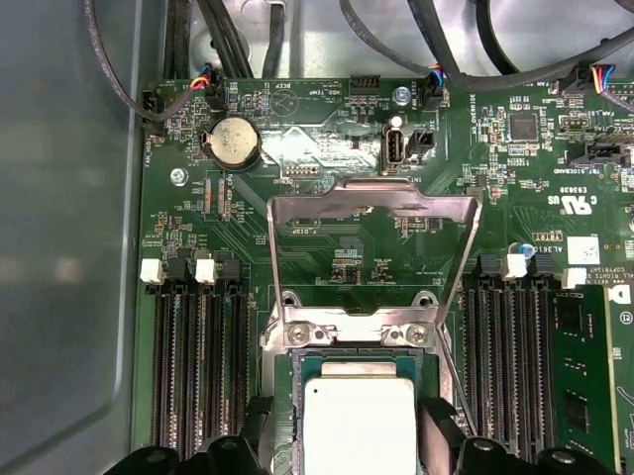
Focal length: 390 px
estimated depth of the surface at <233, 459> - 9 centimetres.
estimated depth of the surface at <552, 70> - 16 centimetres.
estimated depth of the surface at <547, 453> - 10 centimetres.
